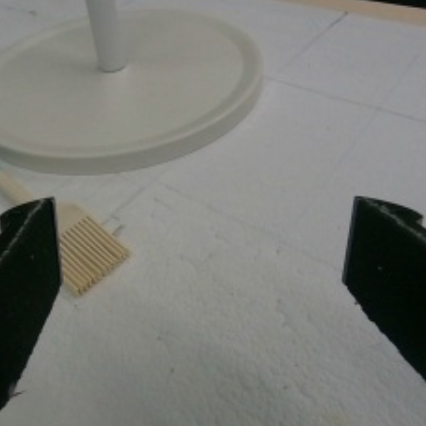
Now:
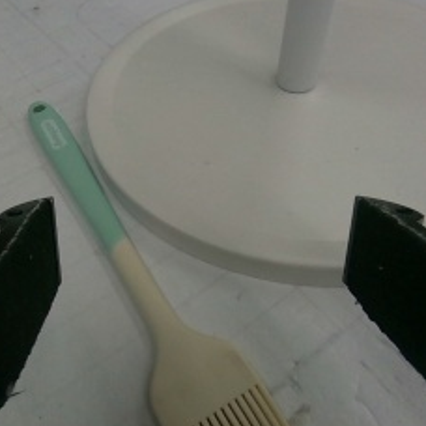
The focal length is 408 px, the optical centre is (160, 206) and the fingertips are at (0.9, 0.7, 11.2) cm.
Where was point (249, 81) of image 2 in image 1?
[81, 71]
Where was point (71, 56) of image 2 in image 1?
out of view
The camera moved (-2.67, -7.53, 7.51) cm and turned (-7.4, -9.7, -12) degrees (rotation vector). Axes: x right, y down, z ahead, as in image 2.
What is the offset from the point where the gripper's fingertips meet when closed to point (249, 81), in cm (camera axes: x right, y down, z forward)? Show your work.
Match in image 1: (81, 71)
Lens distortion: small
With the camera's turn undone = (81, 71) rotated by (7.4, 9.7, 12) degrees = (185, 5)
Parallax in y = 5 - 81 = -76 px
Pixels from centre = 5 - 206 = -201 px
Depth = (focal length * move down - pixels from centre * move ahead) / parallax = (408 * (-7.53) - (-201) * 7.51) / (-76) = (-3072.24 - (-1509.51)) / (-76) = -1562.73 / (-76) = 20.6 cm
Right of the camera = (x - centre x) * depth / focal length = (249 - 160) * 20.6 / 408 = 4.5 cm
Down from the camera = (y - centre y) * depth / focal length = (81 - 206) * 20.6 / 408 = -6.3 cm
Offset = (right, down, depth) - fingertips = (4.5, -6.3, 20.6) - (0.9, 0.7, 11.2) = (3.6, -7.0, 9.4) cm
Between the fingers? no
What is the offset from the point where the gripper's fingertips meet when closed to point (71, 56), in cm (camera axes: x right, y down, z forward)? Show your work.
Match in image 1: out of view, so can't triangulate
Estimated depth ≈ 24.7 cm
Right of the camera = (x - centre x) * depth / focal length = (71 - 160) * 24.7 / 408 = -5.4 cm
Down from the camera = (y - centre y) * depth / focal length = (56 - 206) * 24.7 / 408 = -9.1 cm
Offset = (right, down, depth) - fingertips = (-5.4, -9.1, 24.7) - (0.9, 0.7, 11.2) = (-6.3, -9.8, 13.5) cm
Between the fingers? no
